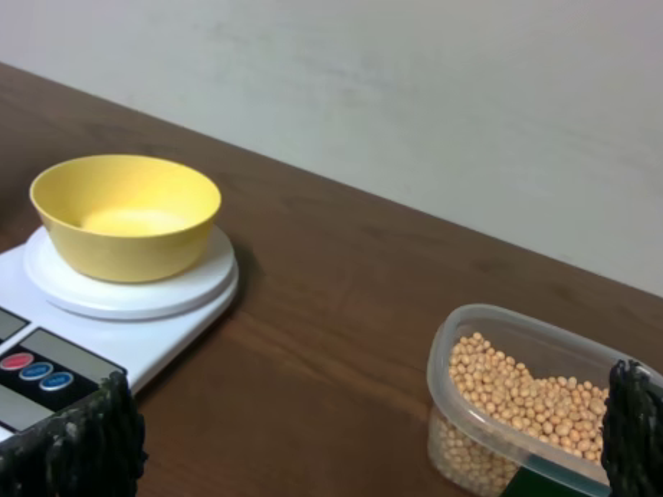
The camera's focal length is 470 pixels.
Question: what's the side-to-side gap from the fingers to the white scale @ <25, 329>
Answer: Approximately 0.206 meters left.

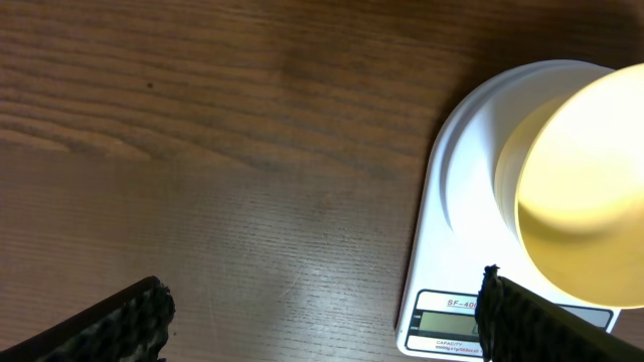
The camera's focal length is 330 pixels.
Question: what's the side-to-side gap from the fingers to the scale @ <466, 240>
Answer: Approximately 0.096 meters right.

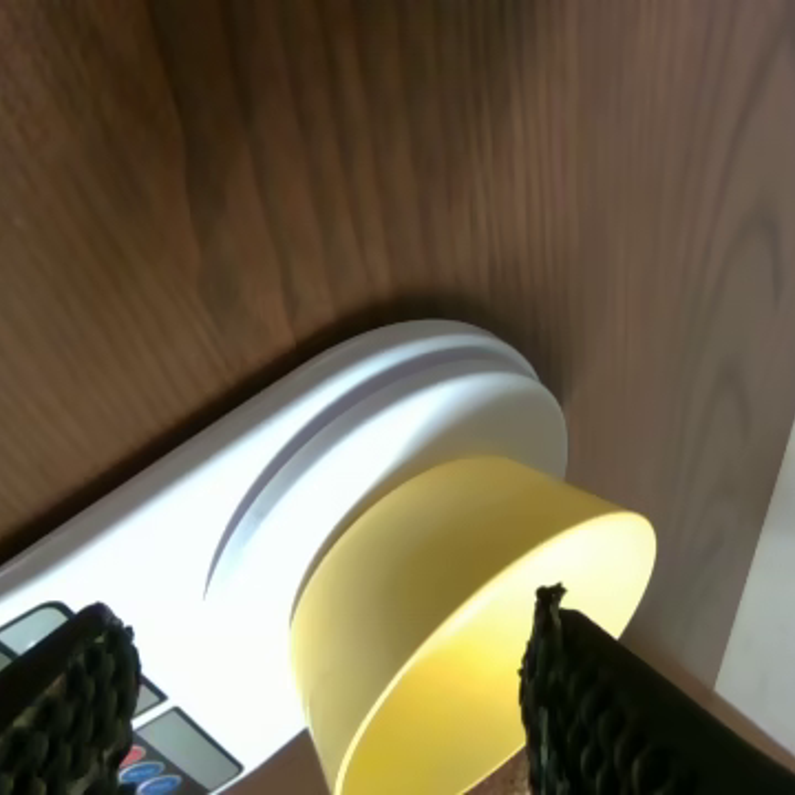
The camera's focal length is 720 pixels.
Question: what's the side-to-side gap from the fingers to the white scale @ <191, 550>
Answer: Approximately 0.038 meters left.

